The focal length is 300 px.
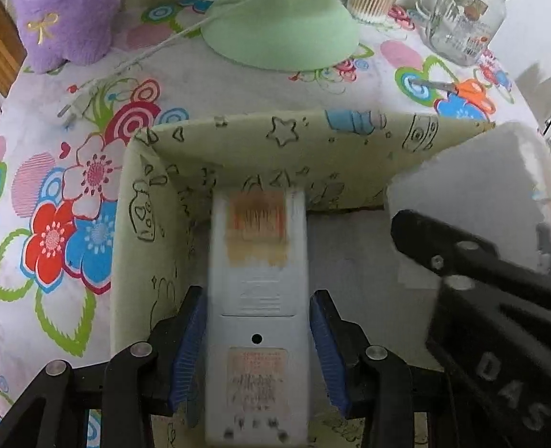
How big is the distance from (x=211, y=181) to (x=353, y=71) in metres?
0.208

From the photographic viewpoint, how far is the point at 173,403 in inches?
2.46

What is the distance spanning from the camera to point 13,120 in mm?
216

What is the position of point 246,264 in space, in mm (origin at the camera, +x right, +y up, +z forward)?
(-11, -16, 113)

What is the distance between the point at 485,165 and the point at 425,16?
1.089 ft

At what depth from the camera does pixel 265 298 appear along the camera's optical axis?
110 millimetres

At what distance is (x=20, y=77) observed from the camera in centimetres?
23.8

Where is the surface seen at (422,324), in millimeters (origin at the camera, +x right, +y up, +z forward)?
(103, -70, 178)

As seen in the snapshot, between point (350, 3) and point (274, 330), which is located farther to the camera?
point (350, 3)

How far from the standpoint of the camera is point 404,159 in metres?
0.135

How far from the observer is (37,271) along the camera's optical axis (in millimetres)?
174

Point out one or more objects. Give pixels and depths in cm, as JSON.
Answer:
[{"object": "white rectangular remote", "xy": [257, 306], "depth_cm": 10.9}]

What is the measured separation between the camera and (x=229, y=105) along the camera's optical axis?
0.231m

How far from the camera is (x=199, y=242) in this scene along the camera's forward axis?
17.6 centimetres

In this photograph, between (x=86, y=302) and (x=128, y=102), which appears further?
(x=128, y=102)

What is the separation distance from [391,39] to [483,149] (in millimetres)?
293

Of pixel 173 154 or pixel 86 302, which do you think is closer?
pixel 173 154

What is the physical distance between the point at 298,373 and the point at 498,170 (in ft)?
0.339
